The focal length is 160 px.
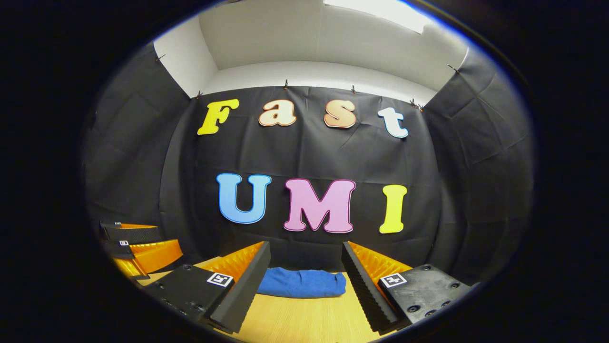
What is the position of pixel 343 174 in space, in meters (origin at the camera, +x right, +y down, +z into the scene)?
(0.209, -0.008, 0.810)

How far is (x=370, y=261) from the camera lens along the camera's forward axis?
3.96 inches

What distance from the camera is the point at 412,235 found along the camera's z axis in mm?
728

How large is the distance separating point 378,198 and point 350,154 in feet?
1.083

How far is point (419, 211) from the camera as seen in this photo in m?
0.762

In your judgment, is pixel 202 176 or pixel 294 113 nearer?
pixel 202 176

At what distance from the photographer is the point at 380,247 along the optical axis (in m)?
0.724

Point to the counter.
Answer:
(305, 324)

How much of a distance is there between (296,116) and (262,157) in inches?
14.78

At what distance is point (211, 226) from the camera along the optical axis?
750mm

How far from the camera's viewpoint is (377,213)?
76.1 cm

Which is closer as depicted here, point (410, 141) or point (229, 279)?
point (229, 279)

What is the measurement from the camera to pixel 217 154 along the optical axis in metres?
0.812

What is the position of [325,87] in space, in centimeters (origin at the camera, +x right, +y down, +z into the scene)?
(16.5, -80.7, 103.2)

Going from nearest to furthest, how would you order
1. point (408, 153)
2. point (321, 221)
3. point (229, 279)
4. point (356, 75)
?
point (229, 279)
point (321, 221)
point (408, 153)
point (356, 75)

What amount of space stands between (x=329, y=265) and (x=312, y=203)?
0.434 m

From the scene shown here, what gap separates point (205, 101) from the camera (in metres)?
0.881

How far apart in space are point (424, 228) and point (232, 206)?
123.3 centimetres
